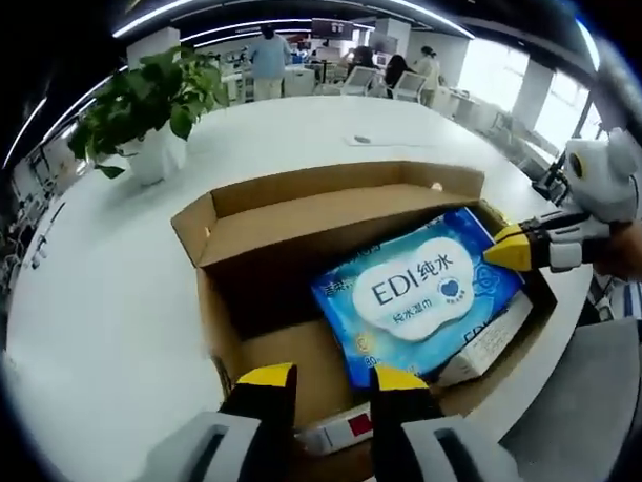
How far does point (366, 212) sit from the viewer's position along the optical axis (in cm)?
19.1

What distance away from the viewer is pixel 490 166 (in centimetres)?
51.7

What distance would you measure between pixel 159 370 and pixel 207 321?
0.14 m

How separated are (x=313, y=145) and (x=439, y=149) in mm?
354

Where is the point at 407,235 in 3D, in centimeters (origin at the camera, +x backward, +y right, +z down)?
(-18.7, 7.6, -0.6)

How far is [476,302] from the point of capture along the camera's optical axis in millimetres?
140

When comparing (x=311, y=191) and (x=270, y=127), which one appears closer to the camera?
(x=311, y=191)

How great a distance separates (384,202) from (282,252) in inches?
4.95

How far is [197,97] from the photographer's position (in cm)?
32.6

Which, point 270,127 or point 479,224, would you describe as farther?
point 270,127

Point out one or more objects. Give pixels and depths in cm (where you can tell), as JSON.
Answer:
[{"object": "shoe box", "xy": [303, 243], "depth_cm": 16.1}, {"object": "white desk", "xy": [104, 295]}]

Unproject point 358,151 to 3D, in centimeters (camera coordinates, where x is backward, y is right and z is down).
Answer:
(-45.0, 7.9, -19.5)

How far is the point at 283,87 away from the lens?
2298 mm

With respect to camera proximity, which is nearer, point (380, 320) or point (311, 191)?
point (380, 320)

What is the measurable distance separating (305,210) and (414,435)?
0.708 ft

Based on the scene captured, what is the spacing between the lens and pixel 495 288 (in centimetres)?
14.1

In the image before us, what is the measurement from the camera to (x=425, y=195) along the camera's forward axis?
24.0cm

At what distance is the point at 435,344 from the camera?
0.13 metres
